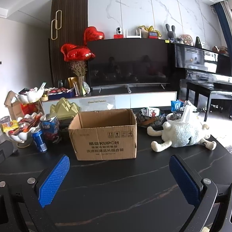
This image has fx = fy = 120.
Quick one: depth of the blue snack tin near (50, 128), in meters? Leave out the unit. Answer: 0.523
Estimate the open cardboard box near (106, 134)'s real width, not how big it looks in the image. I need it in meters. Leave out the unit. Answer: 0.233
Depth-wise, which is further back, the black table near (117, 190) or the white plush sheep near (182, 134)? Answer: white plush sheep
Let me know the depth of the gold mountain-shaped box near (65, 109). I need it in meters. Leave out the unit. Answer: 0.633
